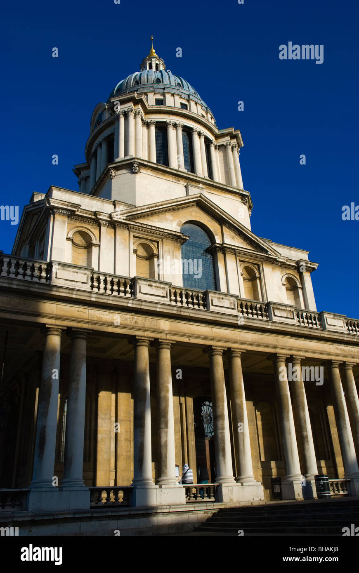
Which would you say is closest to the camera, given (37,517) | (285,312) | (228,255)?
(37,517)

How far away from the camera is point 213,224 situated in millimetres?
28500

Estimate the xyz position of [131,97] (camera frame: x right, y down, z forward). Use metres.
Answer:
(-3.26, -12.67, 33.28)

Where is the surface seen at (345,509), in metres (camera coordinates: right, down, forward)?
(4.59, 6.16, 13.69)

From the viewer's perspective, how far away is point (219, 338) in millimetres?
21125

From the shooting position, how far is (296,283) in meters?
30.9

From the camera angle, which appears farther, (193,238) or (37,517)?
(193,238)

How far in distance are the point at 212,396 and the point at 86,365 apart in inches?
229

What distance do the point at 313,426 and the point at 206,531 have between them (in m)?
14.0

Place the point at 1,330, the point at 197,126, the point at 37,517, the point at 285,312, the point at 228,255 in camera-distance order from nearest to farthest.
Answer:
the point at 37,517 → the point at 1,330 → the point at 285,312 → the point at 228,255 → the point at 197,126

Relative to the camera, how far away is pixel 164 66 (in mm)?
48375

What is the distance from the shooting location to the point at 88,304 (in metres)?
18.5

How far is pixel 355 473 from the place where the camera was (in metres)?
22.0

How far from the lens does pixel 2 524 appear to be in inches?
552

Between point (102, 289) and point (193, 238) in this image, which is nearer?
point (102, 289)

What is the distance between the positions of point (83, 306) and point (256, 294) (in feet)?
41.6

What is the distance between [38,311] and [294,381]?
39.6ft

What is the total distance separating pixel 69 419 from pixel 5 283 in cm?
513

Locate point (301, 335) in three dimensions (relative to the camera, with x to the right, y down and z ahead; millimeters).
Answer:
(5808, 2321, 23531)

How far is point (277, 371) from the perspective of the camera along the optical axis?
73.2 ft

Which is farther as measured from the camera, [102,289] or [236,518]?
[102,289]

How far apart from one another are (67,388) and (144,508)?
6919 millimetres

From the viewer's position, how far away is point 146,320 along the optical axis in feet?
64.1
